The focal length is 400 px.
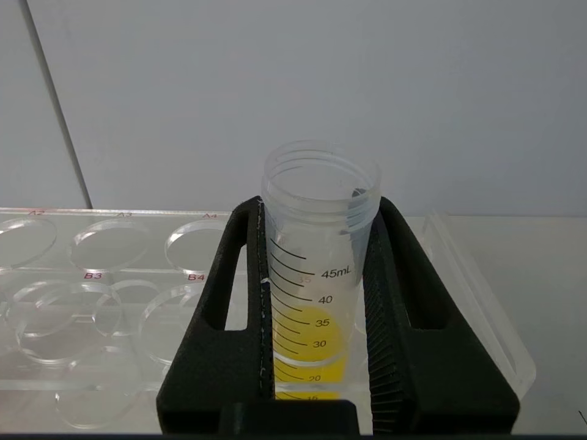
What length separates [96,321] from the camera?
184 millimetres

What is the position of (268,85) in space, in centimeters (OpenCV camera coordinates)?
(-1.5, -8.0, 23.7)

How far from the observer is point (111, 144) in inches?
10.03

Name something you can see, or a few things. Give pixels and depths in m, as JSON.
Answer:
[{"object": "yellow-pigment test tube", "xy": [318, 244], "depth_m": 0.127}]

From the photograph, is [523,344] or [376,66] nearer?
[523,344]

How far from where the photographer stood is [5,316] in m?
0.170

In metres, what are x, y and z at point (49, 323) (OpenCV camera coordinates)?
(-0.114, 0.048, 0.180)

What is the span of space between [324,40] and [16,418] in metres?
0.233

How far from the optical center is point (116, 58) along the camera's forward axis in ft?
0.732

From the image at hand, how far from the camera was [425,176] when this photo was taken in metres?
0.281

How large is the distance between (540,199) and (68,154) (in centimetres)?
33.4

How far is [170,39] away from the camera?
21.9cm

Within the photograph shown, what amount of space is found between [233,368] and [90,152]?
223mm

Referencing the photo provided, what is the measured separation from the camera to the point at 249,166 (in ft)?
0.883

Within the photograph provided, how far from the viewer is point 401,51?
0.229m

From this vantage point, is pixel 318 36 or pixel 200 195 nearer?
pixel 318 36

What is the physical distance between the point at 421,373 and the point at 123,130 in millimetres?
231

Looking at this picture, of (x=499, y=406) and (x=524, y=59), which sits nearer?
(x=499, y=406)
